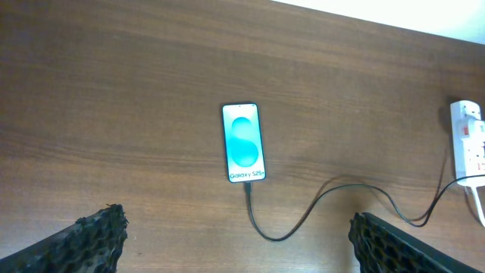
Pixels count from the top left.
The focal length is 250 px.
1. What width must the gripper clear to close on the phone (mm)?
Maybe 75 mm.
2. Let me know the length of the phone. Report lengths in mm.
I'd say 158 mm.
